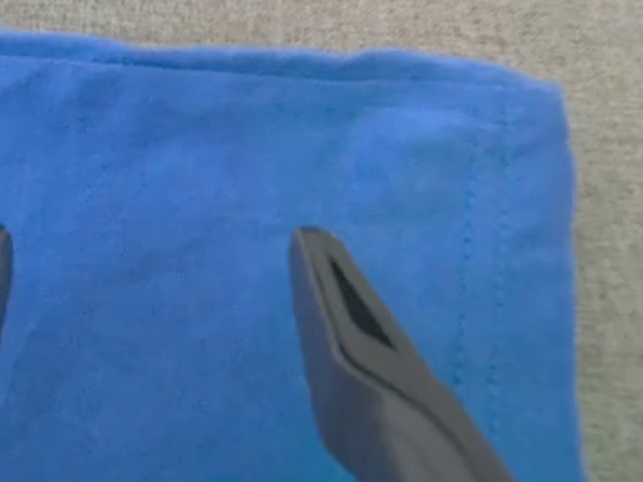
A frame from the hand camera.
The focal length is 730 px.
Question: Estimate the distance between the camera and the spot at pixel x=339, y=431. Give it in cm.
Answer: Roughly 9.0cm.

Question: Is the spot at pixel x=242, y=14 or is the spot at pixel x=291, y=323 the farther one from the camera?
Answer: The spot at pixel x=242, y=14.

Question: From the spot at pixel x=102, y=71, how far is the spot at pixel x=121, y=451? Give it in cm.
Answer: Roughly 6.4cm.

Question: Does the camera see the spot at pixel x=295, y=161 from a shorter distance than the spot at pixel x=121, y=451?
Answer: No.

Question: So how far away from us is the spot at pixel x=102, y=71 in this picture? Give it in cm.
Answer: Roughly 12.3cm.

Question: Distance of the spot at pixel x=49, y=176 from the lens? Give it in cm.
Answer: Roughly 11.6cm.

